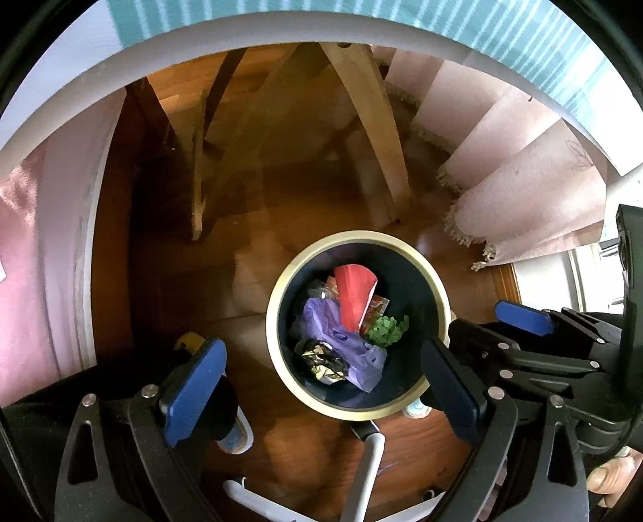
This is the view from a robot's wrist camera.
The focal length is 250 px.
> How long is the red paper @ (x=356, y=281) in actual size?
7 centimeters.
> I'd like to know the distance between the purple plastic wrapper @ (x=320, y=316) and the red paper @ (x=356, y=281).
7 centimeters.
